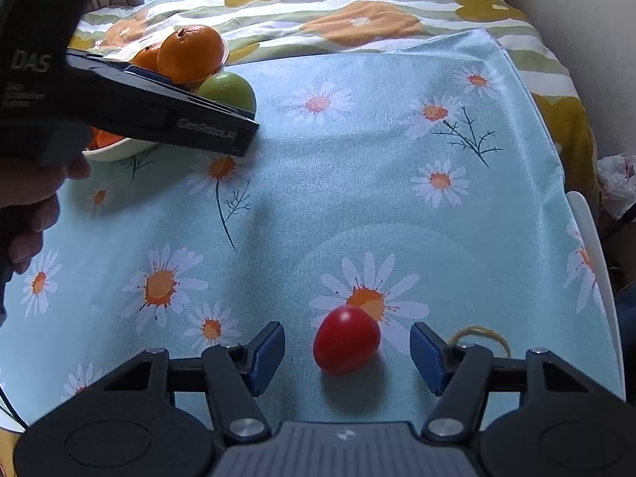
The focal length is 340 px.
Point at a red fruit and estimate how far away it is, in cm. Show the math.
Pixel: (348, 337)
Opposite edges: (322, 321), (367, 361)
Size in pixels = √((367 - 322)² + (361 - 321)²) = 60 px
Actual size ≈ 2.5 cm
Distance from the camera = focal length × actual size / size in pixels = 340 × 2.5 / 60 = 14.2 cm
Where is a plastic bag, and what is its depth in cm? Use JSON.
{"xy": [624, 181], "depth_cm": 51.8}
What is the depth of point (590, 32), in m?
0.56
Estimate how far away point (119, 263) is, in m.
0.21
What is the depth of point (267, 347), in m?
0.11
